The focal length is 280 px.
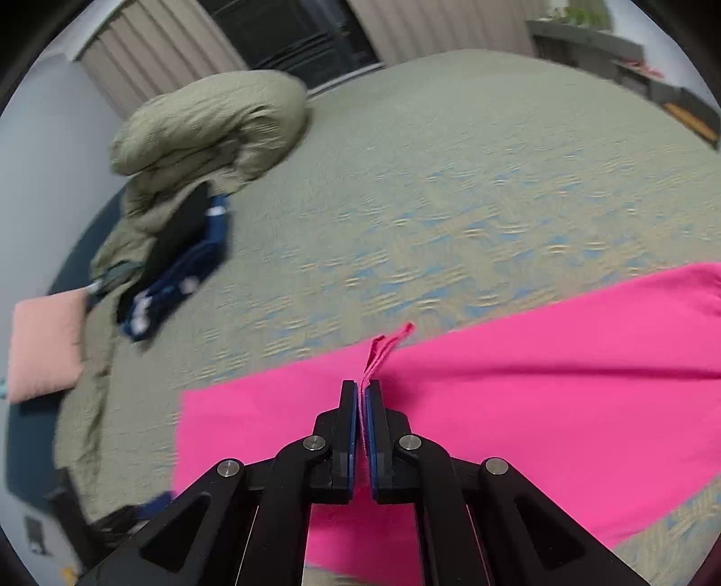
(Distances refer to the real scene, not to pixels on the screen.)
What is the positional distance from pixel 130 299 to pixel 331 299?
1.433 ft

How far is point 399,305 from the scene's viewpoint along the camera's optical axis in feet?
0.843

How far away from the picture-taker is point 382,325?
255 millimetres

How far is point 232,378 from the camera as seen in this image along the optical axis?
1.029 ft

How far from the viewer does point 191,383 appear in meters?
0.348

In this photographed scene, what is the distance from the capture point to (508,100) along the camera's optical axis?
41.5 centimetres

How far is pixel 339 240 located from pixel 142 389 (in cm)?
47.9

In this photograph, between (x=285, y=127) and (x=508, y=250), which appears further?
(x=285, y=127)

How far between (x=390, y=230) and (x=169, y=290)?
0.413 metres

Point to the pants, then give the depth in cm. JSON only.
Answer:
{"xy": [518, 415], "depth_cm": 15.9}

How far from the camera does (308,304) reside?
0.315 m

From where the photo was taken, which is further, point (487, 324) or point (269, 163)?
point (269, 163)

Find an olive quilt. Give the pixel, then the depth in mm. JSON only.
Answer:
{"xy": [207, 131], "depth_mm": 536}

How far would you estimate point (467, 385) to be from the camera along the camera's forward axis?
0.185 metres

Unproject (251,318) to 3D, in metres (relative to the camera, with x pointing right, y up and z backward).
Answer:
(-0.149, -0.003, -0.354)

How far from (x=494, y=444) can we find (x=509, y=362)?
5.8cm

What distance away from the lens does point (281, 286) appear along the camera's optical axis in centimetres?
35.7

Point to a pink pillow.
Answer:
(45,343)

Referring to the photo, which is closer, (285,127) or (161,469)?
(161,469)

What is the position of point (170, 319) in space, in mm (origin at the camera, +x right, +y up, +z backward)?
(-396, -7, -476)
